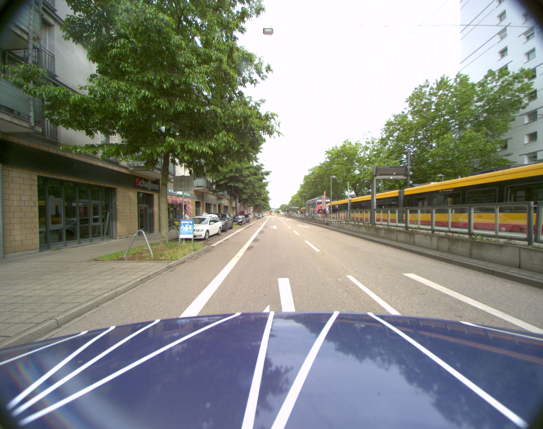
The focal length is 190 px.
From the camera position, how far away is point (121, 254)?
759cm

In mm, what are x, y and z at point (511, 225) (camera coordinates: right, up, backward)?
(11181, -402, -8922)

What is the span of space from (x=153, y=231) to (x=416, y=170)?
39846mm

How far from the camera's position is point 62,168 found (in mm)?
7985

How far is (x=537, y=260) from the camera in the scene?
3.77m

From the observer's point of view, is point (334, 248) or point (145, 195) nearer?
point (334, 248)

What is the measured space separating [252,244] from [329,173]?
128 ft

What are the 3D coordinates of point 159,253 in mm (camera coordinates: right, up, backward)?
(-4428, -1440, -7456)

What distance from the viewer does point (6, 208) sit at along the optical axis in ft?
21.1

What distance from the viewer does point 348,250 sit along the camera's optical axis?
811 cm

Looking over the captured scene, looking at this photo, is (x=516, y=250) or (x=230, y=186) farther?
(x=230, y=186)

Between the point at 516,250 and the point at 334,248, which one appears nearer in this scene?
the point at 516,250

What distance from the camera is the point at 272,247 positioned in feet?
31.4

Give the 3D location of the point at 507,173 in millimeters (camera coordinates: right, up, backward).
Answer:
(11220, 2031, -9098)

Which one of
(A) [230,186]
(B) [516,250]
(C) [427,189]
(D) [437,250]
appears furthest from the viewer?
(A) [230,186]

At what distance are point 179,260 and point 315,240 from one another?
7.42m

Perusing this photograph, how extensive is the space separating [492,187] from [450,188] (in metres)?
2.38

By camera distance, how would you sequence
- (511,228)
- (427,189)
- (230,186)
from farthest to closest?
(230,186) → (427,189) → (511,228)

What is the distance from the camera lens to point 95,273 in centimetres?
535

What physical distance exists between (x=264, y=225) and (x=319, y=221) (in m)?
7.19

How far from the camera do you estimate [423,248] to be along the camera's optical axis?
21.9 feet

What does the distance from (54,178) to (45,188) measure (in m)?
0.58

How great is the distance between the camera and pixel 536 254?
153 inches
